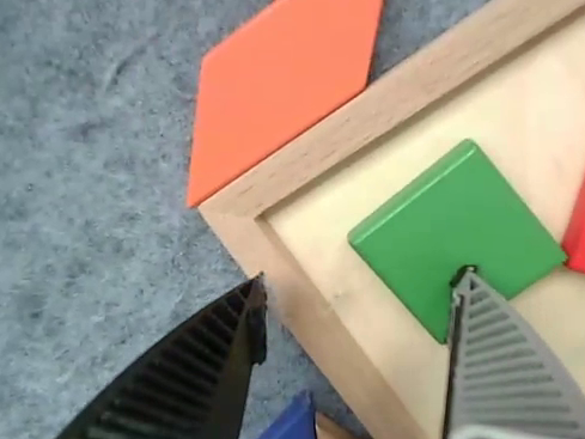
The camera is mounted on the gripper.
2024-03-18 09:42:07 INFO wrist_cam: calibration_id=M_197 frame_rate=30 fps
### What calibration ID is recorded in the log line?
The recorded calibration ID is M_197.

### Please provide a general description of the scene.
A light wooden tray rests on a mottled grey surface, with green and red pieces inside it. An orange piece lies against the outside of the tray, and part of a blue piece is visible near the bottom edge. Parts of a gripper extend into view from below.

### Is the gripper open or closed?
The gripper is open.

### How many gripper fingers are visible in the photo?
There are two gripper fingers visible in the photo.

### Depth to the spot at 430,212, please.
Approximately 11.7 cm.

